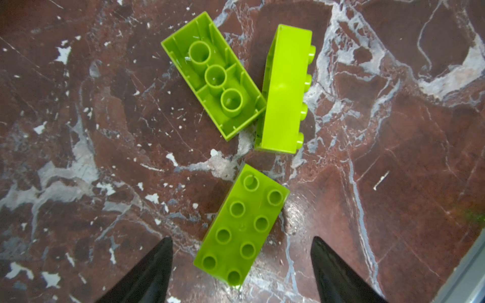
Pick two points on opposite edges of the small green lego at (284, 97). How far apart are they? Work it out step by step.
True size ≈ 6.4 cm
Edges: (277, 152), (294, 27)
Size in pixels = sqrt((294 - 277)^2 + (152 - 27)^2) = 126 px
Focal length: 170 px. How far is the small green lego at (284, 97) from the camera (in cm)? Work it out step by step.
Distance from the camera = focal length * true size / size in pixels = 170 * 6.4 / 126 = 8.6 cm
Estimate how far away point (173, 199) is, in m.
0.118
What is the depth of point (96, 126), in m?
0.116
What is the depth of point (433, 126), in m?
0.129
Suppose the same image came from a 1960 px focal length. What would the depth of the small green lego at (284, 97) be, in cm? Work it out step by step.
Distance from the camera = focal length * true size / size in pixels = 1960 * 6.4 / 126 = 99.6 cm
